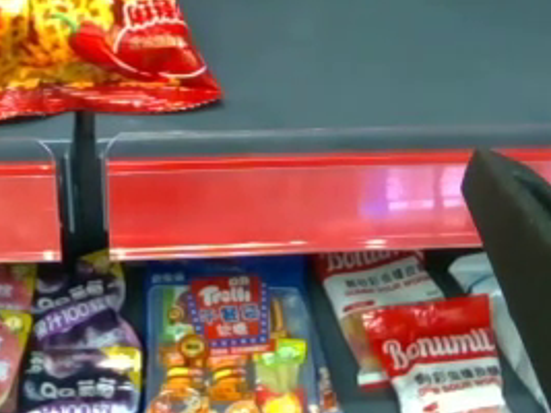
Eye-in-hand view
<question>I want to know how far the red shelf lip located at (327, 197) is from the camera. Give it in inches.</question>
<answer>I'd estimate 10.8 inches.</answer>
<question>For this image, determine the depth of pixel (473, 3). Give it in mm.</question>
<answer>371 millimeters or so.</answer>
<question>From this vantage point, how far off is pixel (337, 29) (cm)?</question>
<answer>The depth is 33.7 centimeters.</answer>
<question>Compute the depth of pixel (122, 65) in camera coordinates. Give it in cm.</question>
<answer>Pixel (122, 65) sits about 25.5 centimeters away.</answer>
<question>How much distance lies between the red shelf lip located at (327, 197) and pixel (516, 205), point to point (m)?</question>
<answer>Close to 0.158 meters.</answer>
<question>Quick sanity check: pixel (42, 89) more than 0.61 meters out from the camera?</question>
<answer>no</answer>
